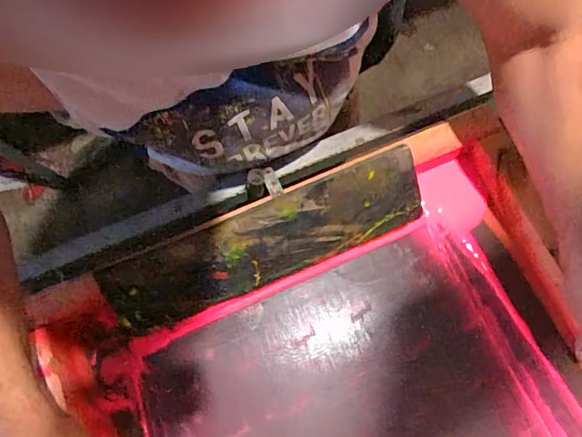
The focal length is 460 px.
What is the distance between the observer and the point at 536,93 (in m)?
0.426

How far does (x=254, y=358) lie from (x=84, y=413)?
0.193 metres

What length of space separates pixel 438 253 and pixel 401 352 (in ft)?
0.433

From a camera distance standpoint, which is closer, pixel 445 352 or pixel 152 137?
pixel 152 137

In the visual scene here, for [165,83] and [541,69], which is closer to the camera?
[165,83]

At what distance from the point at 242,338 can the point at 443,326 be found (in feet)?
0.798

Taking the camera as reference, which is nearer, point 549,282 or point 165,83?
point 165,83

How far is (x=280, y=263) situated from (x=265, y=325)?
0.266 feet

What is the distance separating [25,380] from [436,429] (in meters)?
0.429

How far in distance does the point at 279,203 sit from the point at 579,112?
0.990ft

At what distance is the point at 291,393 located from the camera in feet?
1.771

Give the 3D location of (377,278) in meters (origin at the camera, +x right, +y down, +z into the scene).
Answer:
(0.108, 0.075, 0.572)

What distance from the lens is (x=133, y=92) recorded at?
0.337 m

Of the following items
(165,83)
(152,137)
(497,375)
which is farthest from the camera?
(497,375)

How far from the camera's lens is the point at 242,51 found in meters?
0.343

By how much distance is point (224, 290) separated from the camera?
535 mm

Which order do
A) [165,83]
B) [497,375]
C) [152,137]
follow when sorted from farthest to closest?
[497,375] > [152,137] > [165,83]

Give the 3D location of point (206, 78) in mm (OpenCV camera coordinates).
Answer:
(-66, -108, 355)

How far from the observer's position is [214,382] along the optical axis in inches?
21.42

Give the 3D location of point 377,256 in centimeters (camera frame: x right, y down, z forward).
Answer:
(10.9, 4.8, 57.6)

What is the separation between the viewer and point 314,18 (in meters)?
0.327

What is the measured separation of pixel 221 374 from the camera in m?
0.547

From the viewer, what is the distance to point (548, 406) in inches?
20.67
